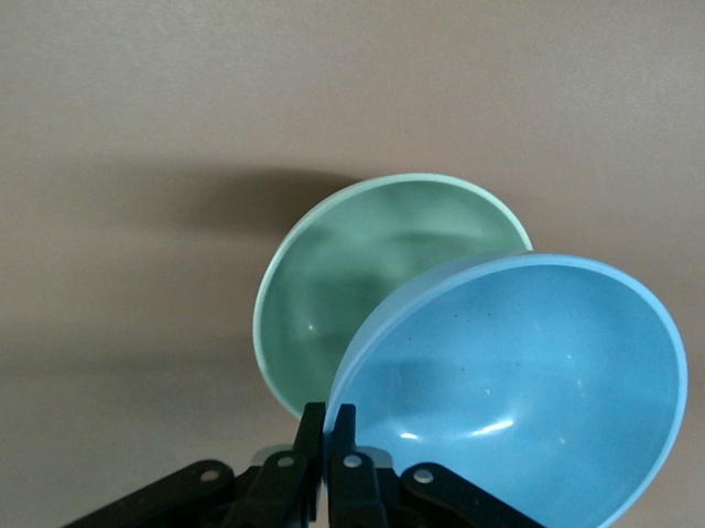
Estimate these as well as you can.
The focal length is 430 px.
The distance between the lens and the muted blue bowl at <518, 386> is 18cm.
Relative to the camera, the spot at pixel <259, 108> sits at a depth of 19cm.
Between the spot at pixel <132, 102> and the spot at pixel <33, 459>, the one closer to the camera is the spot at pixel <132, 102>.
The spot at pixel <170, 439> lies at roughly 25cm from the camera.
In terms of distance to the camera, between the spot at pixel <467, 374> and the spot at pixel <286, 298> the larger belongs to the spot at pixel <286, 298>.
